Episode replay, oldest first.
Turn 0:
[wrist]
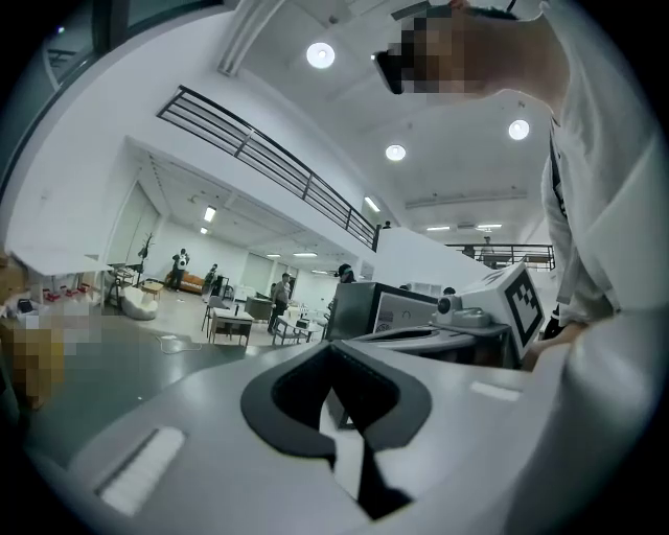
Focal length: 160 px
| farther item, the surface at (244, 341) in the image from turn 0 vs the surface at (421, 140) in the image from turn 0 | the surface at (421, 140) in the image from turn 0 |
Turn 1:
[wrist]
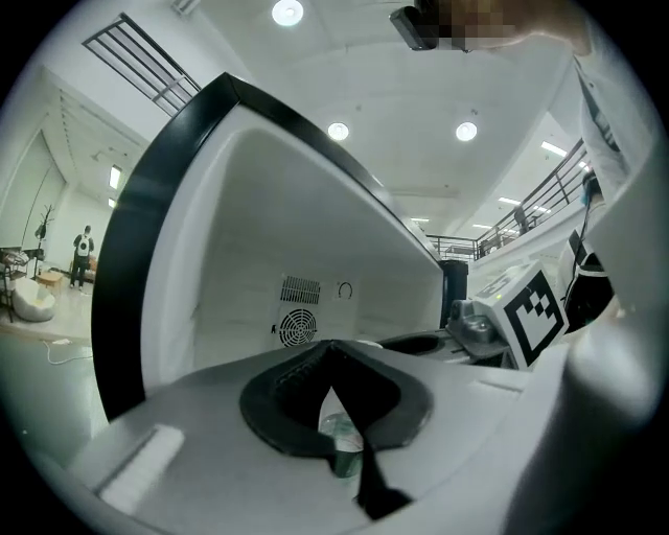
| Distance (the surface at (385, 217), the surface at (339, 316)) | 1 ft |
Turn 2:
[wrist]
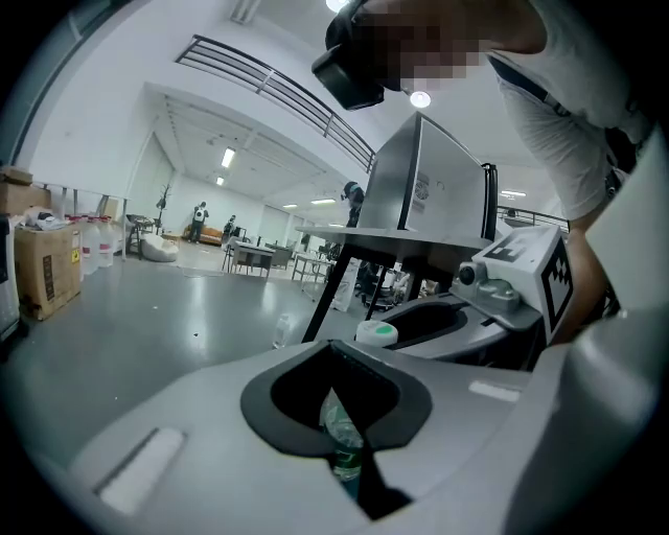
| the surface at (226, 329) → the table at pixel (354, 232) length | 4 ft |
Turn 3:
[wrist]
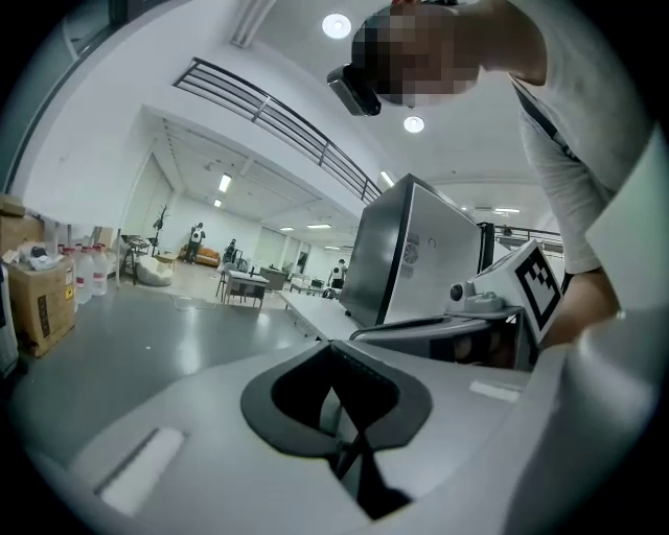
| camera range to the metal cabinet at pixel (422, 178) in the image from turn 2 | 2 ft |
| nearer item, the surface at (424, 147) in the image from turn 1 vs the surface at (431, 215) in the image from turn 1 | the surface at (424, 147) in the image from turn 1 |
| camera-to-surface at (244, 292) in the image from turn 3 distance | 8 ft |
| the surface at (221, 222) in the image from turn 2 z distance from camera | 19 ft |
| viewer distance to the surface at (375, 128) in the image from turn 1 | 12 ft |
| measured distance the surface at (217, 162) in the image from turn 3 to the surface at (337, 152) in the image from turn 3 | 9 ft |
